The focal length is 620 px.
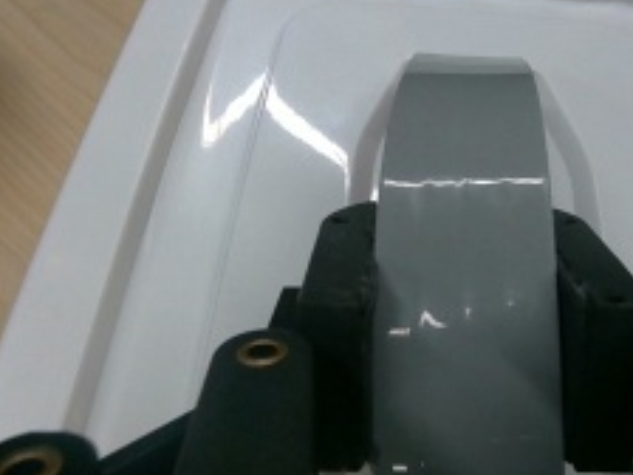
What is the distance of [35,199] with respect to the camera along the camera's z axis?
33.7 centimetres

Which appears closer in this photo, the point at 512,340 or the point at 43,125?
the point at 512,340

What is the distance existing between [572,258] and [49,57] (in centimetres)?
38.0

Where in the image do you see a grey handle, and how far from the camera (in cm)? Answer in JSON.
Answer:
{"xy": [462, 213], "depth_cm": 9.0}

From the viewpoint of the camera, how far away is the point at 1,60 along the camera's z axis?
389 mm

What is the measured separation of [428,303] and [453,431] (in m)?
0.017

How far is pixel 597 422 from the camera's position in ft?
0.251

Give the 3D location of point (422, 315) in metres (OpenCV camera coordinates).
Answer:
(0.015, 0.011, 0.085)

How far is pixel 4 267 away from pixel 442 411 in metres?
0.288

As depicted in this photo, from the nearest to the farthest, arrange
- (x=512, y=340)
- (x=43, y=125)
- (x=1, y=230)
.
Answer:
(x=512, y=340) → (x=1, y=230) → (x=43, y=125)

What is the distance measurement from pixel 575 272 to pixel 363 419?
0.113 ft

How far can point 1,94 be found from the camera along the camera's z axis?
37.5 centimetres

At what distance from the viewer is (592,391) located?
0.247ft

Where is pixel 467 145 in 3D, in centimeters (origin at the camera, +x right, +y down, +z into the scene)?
(2.5, -1.5, 10.0)

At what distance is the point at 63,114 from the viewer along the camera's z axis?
366 mm

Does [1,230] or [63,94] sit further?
[63,94]

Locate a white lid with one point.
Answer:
(221,156)

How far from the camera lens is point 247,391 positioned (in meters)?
0.066

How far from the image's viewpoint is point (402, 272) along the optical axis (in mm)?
87
